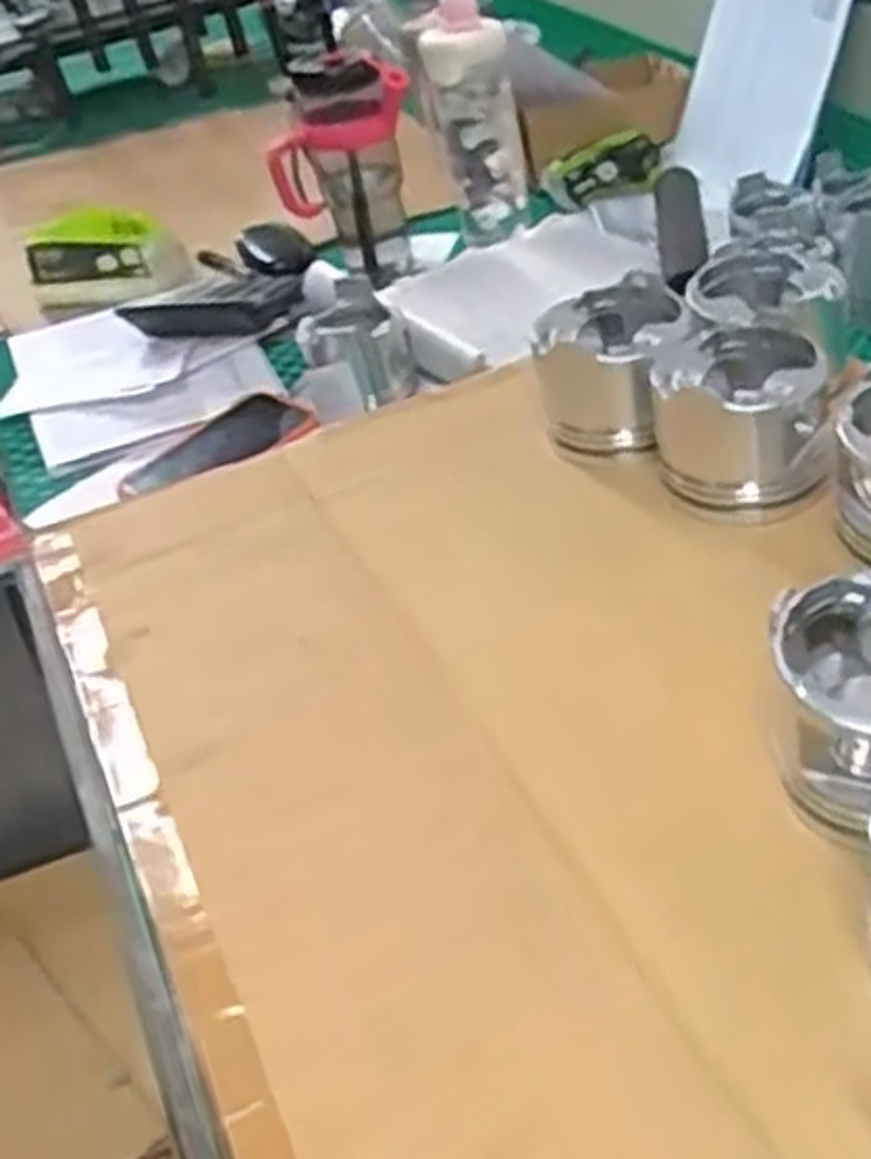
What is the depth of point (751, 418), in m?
0.72
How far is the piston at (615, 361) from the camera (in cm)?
82.0
